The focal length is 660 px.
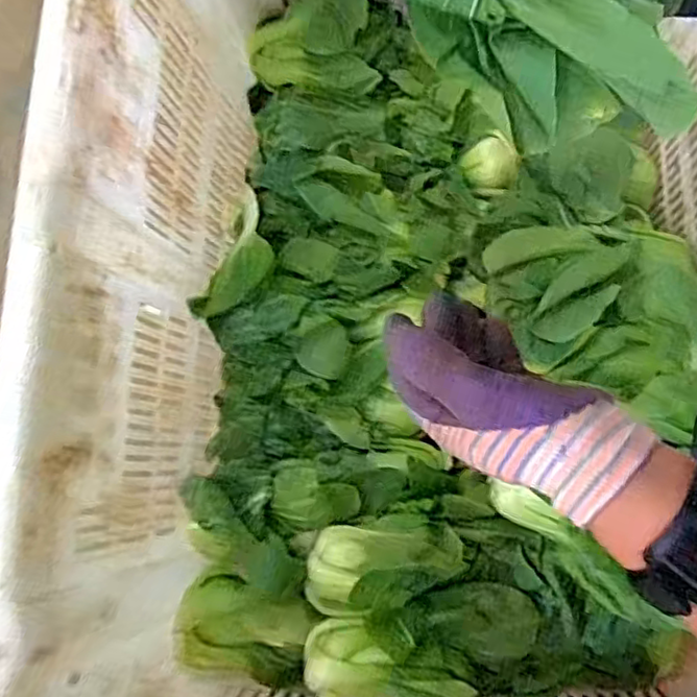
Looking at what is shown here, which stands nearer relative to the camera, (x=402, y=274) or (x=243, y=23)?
(x=402, y=274)

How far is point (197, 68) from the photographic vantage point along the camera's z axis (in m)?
0.589

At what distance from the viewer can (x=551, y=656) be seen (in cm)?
47.8

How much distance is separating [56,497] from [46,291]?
4.59 inches

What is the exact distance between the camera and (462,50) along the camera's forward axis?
0.966 feet

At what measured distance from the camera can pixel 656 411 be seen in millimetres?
443

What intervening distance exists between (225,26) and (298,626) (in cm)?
51.8

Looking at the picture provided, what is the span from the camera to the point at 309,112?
0.660m

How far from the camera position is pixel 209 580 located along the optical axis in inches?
20.91

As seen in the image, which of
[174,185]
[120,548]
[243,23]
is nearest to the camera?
[120,548]

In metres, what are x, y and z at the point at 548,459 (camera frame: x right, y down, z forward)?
(0.093, 0.051, 0.294)

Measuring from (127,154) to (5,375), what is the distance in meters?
0.179

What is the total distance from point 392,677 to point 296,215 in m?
0.382

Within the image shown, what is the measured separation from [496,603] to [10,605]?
301 mm

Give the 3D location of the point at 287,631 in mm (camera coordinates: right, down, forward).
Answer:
(-41, 209, 509)

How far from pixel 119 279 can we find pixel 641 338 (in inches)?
15.22

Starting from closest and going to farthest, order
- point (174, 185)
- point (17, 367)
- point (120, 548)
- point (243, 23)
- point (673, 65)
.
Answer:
point (673, 65)
point (17, 367)
point (120, 548)
point (174, 185)
point (243, 23)

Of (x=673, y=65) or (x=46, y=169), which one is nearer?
(x=673, y=65)

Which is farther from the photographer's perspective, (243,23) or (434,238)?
(243,23)

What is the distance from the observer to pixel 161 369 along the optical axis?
21.26 inches

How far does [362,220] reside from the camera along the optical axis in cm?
56.5

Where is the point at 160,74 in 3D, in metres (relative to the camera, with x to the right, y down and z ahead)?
(-0.139, -0.211, 0.531)

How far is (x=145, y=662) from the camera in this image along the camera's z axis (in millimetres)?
494
